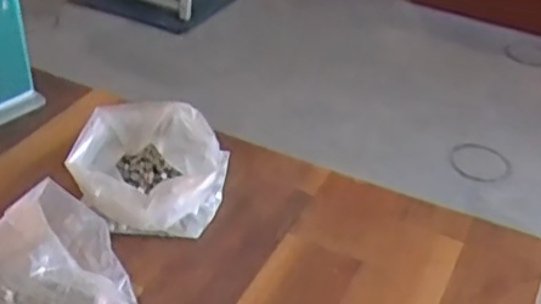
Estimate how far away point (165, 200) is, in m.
0.60
